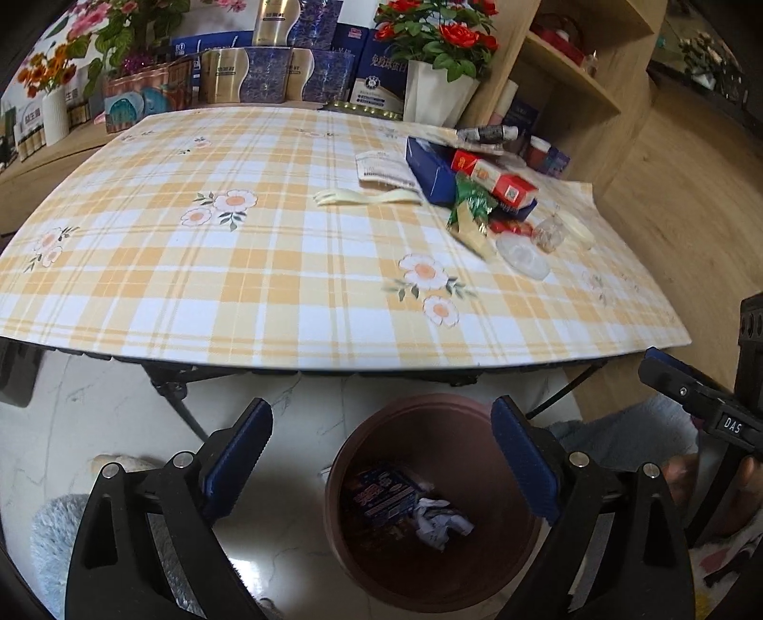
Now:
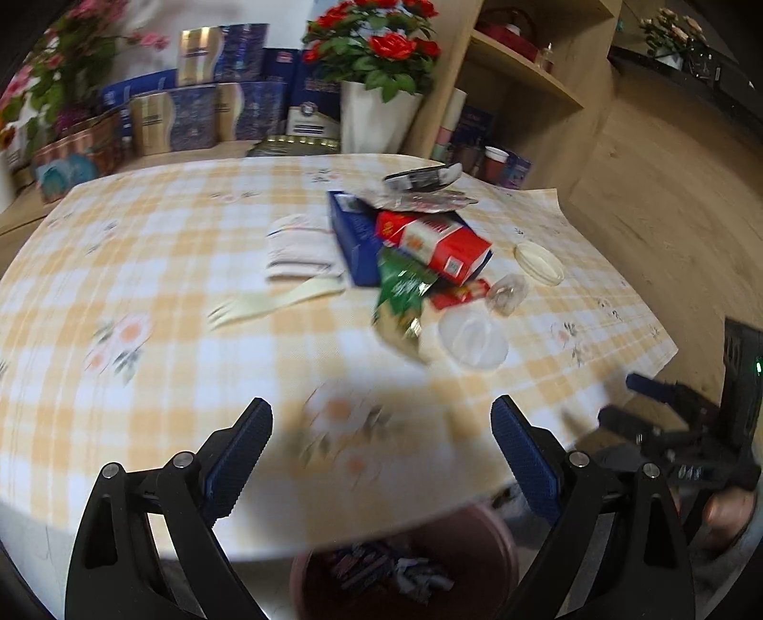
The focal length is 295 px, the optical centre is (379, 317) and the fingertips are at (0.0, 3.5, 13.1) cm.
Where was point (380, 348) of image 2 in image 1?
[453, 242]
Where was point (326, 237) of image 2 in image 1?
[405, 168]
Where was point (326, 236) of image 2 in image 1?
[405, 167]
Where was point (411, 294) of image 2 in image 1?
[479, 207]
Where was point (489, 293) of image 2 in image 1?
[533, 232]
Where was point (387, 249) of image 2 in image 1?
[460, 176]
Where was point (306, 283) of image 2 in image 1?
[393, 192]
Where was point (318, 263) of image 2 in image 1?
[403, 180]
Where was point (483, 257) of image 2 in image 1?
[532, 196]
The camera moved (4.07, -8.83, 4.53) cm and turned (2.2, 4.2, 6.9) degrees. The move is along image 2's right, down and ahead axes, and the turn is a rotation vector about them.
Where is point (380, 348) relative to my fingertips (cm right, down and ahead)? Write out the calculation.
Same point in image 1: (453, 242)
Lens distortion: small
Without the rotation = (453, 242) rotated by (-2.2, -4.2, -6.9) degrees = (421, 248)
Parallax in y = 248 - 348 = -100 px
Pixels from centre = 248 - 317 = -69 px
Depth = (focal length * move down - pixels from centre * move ahead) / parallax = (295 * (-8.83) - (-69) * 4.53) / (-100) = (-2604.85 - (-312.57)) / (-100) = -2292.28 / (-100) = 22.9 cm
Right of the camera = (x - centre x) * depth / focal length = (380 - 379) * 22.9 / 295 = 0.1 cm
Down from the camera = (y - centre y) * depth / focal length = (348 - 317) * 22.9 / 295 = 2.4 cm
Offset = (right, down, depth) - fingertips = (0.1, 2.4, 22.9) - (0.0, 3.5, 13.1) = (0.1, -1.1, 9.8) cm
Would the fingertips close on that exact spot? no
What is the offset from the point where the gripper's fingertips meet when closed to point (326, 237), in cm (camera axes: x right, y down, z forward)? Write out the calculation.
Same point in image 1: (405, 168)
Lens distortion: too large to triangulate
Estimated depth: about 28.8 cm
Right of the camera: about -5.4 cm
Down from the camera: about -8.1 cm
Offset = (right, down, depth) - fingertips = (-5.4, -8.1, 28.8) - (0.0, 3.5, 13.1) = (-5.4, -11.6, 15.7) cm
Would the fingertips close on that exact spot? no
